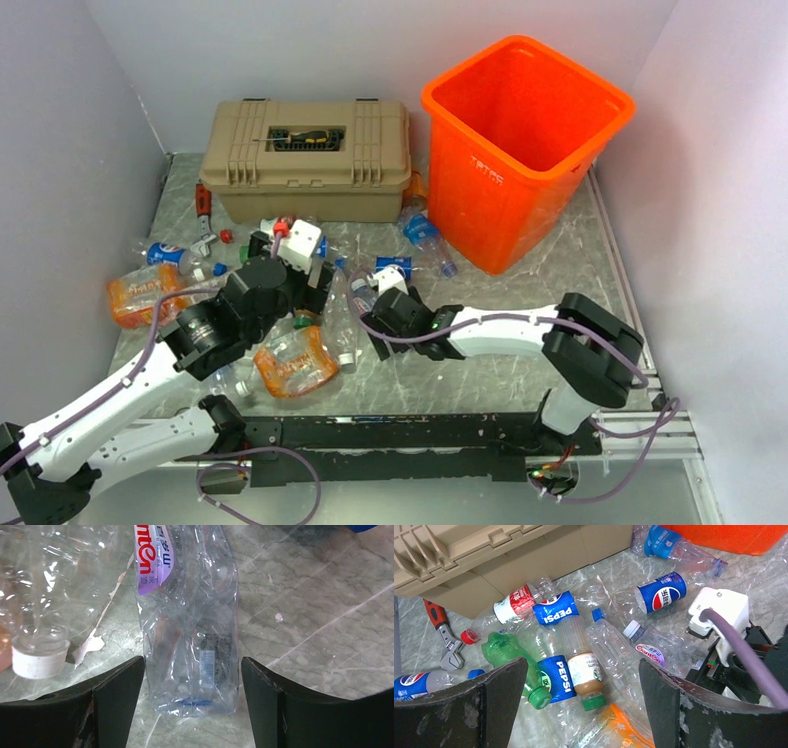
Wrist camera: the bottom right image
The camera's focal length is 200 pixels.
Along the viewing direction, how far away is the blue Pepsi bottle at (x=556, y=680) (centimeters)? 33.5 centimeters
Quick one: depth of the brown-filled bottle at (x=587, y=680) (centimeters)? 33.2 centimeters
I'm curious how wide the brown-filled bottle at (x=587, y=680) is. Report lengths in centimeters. 5.1 centimeters
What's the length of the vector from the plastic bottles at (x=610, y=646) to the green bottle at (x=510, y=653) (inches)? 6.5 inches
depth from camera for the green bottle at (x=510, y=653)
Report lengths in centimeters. 32.8 centimeters
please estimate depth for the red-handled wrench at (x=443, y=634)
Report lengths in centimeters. 45.8 centimeters
